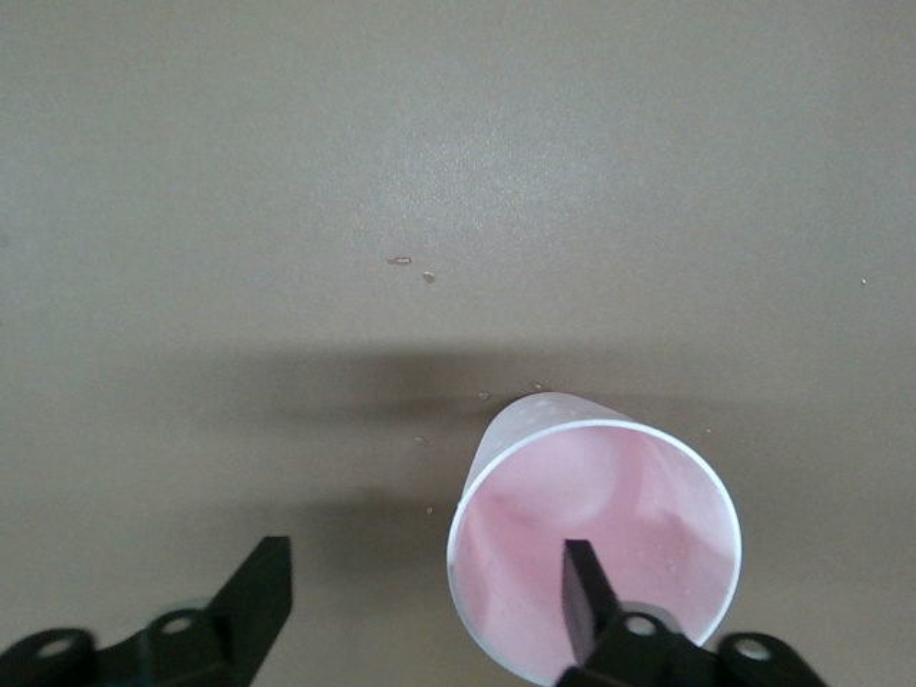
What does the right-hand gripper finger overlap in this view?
The right-hand finger overlaps the open mouth of the cup.
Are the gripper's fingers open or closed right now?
The gripper is open, with its two fingers spread apart.
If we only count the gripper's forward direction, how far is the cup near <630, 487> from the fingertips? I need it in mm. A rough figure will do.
47 millimeters more.
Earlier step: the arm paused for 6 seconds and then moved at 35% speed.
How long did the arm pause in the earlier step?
6 seconds
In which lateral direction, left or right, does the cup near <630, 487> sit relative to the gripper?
Easy: right.
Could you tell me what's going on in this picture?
A cup that is white outside and pink inside sits on a plain greyish-beige surface dotted with a few small droplets. Two black gripper fingers reach in from the bottom of the view, and soft shadows fall across the surface.
